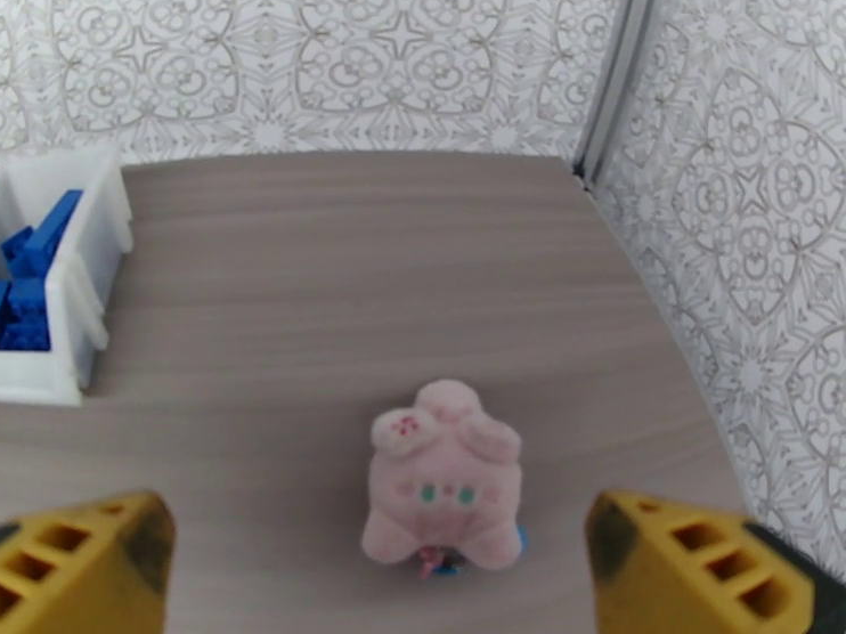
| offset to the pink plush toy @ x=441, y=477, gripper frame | Right 0.9 inches, then down 2.9 inches, then forward 3.0 inches |
